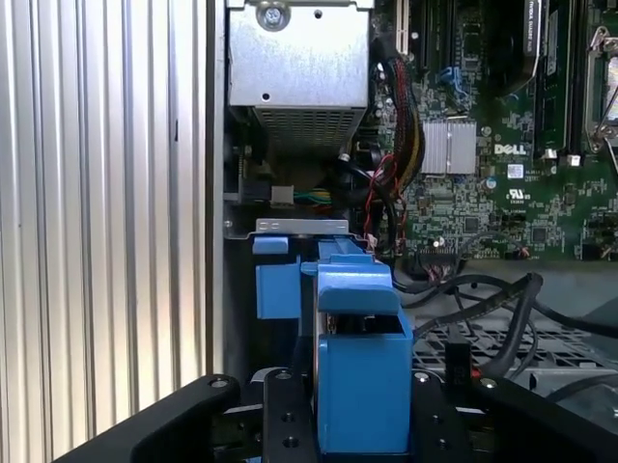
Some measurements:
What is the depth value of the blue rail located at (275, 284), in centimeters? I'd say 18.3 centimetres.
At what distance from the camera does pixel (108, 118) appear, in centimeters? It's 32.8 centimetres away.
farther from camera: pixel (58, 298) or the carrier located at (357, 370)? That's pixel (58, 298).
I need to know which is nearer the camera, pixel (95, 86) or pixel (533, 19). Pixel (533, 19) is closest.
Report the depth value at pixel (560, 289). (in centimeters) It's roughly 33.5 centimetres from the lens.
